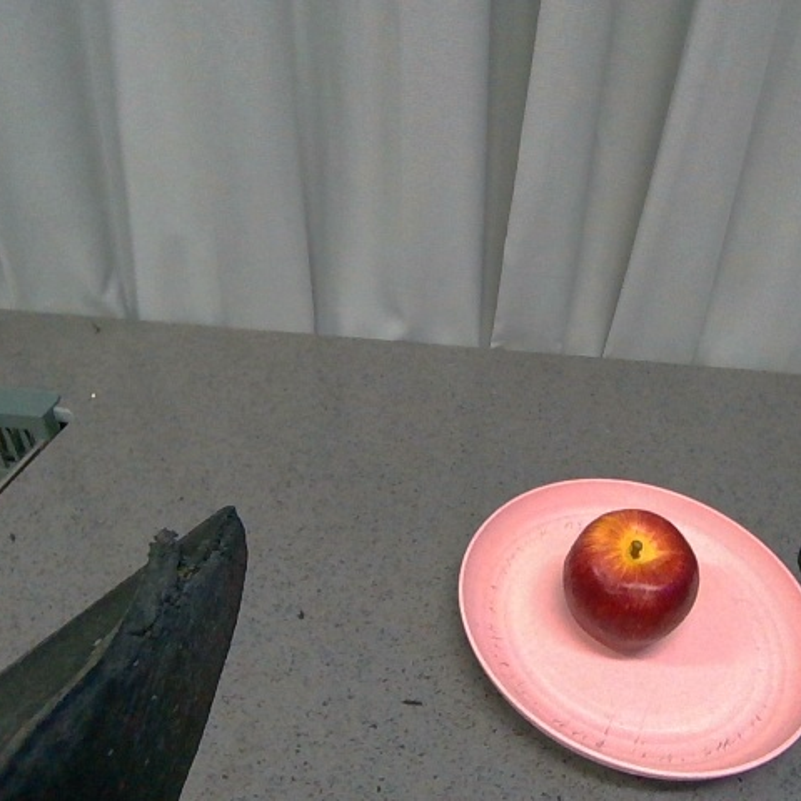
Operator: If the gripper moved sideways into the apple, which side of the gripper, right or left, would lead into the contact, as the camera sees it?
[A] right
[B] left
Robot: A
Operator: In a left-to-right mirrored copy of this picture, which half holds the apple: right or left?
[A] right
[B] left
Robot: B
